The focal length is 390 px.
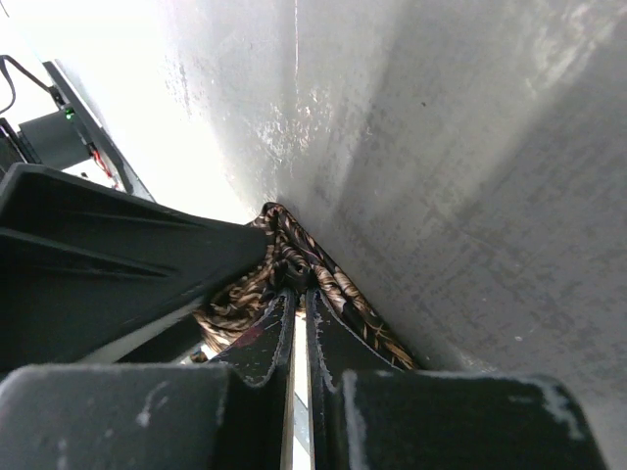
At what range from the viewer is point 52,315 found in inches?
4.08

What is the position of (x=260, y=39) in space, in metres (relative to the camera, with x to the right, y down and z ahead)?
(-0.014, -0.052, 0.099)

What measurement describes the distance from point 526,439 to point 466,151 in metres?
0.05

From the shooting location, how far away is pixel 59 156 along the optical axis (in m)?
0.43

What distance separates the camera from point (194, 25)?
0.12 metres

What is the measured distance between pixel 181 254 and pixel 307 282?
4.3 cm

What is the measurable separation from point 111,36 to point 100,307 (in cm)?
17.2

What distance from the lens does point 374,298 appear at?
12.0 cm

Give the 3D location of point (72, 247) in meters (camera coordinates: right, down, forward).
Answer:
(-0.070, 0.003, 0.111)

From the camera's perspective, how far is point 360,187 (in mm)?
97

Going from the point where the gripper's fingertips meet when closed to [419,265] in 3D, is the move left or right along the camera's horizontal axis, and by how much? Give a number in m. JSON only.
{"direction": "right", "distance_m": 0.030}

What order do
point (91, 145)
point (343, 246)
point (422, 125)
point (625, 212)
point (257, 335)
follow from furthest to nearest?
point (91, 145), point (343, 246), point (257, 335), point (422, 125), point (625, 212)

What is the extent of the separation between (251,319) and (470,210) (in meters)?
0.08

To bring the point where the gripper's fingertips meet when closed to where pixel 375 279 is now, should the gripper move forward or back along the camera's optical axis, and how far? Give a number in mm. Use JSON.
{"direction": "back", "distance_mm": 34}

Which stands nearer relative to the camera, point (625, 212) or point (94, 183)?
point (625, 212)

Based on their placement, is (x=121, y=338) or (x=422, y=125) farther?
(x=121, y=338)

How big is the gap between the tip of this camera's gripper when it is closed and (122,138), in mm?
279

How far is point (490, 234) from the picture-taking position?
0.07 m

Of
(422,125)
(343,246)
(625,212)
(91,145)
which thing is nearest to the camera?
(625,212)

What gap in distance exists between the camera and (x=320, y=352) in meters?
0.08

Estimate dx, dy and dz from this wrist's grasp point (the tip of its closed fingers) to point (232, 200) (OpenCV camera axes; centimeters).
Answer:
(-3.5, -3.8, 3.5)

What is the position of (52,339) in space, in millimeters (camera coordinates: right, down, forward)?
(-69, 27, 100)

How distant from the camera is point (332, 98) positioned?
0.09 m

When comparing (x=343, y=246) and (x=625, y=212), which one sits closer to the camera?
(x=625, y=212)

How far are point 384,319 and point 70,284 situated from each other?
0.309ft

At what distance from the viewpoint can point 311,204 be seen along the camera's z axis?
123 mm

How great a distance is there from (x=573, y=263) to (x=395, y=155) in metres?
0.04
